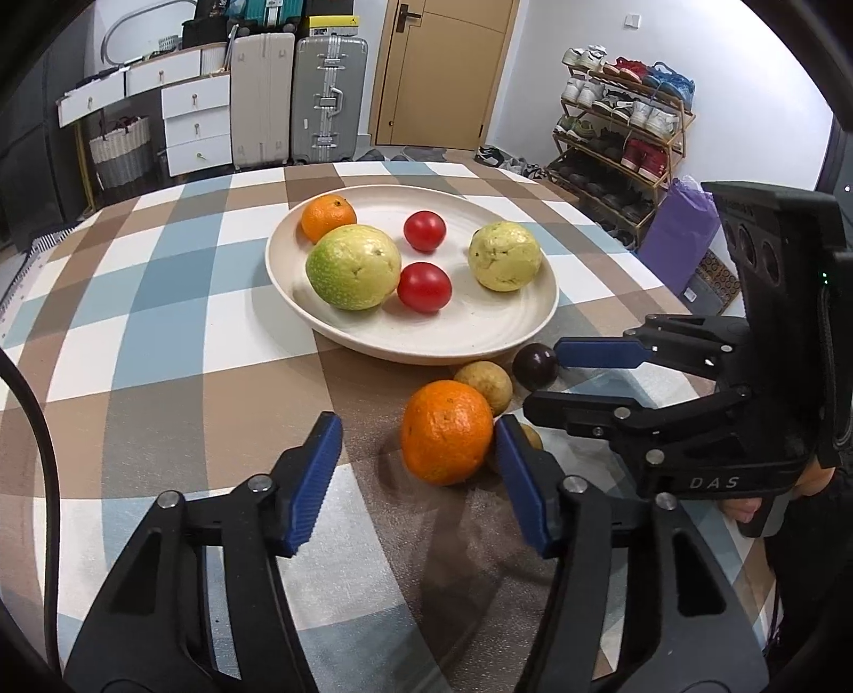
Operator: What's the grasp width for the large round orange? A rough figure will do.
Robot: around 34 millimetres
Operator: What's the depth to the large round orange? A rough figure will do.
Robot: around 107 millimetres
